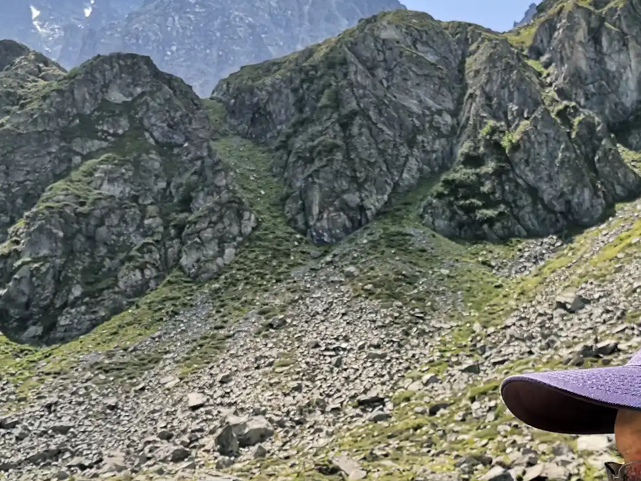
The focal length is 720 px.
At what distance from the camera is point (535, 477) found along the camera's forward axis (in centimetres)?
5103

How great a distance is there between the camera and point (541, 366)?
7114 cm

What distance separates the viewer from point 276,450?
73.5 m

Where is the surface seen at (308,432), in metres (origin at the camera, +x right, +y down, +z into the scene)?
(-1.14, 20.47, 75.29)

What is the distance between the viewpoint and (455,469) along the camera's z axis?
57076 millimetres

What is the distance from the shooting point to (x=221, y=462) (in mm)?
73005

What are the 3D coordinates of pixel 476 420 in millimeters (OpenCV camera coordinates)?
(14961, 17252, 67000)

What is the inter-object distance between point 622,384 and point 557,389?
0.96ft

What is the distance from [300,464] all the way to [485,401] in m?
19.2

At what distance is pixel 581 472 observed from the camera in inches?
2005

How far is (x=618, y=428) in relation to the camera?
7.87 feet

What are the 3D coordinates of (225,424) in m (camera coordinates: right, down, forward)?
(-10.22, 20.19, 78.04)

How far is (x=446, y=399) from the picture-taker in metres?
73.3

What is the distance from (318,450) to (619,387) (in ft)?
235

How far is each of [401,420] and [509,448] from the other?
15958 millimetres

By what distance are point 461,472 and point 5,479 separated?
161ft

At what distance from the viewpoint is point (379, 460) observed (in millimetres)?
64147

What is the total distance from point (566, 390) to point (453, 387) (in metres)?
77.2
